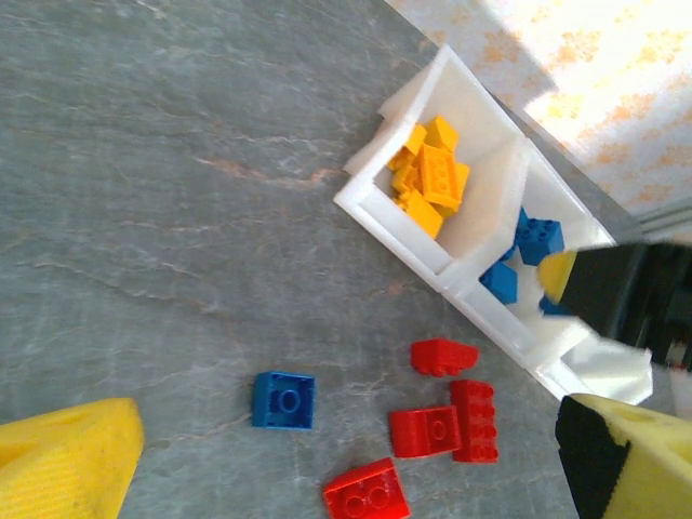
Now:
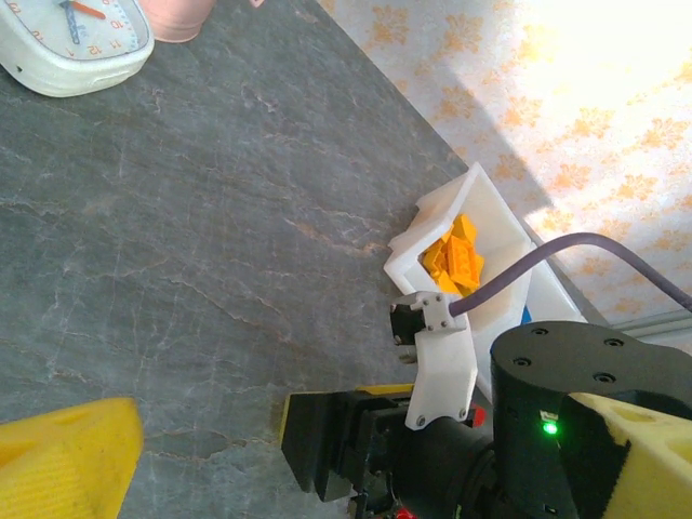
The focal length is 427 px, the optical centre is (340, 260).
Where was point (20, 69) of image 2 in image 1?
out of view
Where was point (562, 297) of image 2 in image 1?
[569, 199]
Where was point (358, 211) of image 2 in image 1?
[299, 132]
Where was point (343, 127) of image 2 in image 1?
[269, 25]
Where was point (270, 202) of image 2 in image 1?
[172, 140]
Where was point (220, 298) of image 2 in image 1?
[110, 275]
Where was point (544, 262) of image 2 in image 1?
[543, 160]
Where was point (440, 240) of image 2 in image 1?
[407, 153]
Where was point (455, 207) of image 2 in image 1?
[416, 108]
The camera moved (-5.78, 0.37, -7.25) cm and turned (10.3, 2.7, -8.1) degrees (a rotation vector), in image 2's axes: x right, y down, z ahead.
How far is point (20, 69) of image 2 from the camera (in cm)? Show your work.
In image 1: out of view, so can't triangulate
Depth by eye: about 24.7 cm
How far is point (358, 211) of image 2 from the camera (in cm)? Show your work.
In image 1: (299, 132)
Lens distortion: small
Without the rotation = (299, 132) rotated by (-10.3, -2.7, 8.1) degrees = (293, 206)
Shift in x = 293 - 358 = -65 px
Pixels from centre = 293 - 340 = -47 px
Depth = (focal length * move right - pixels from centre * move ahead) / shift = (427 * (-5.78) - (-47) * (-7.25)) / (-65) = (-2468.06 - 340.75) / (-65) = -2808.81 / (-65) = 43.2 cm
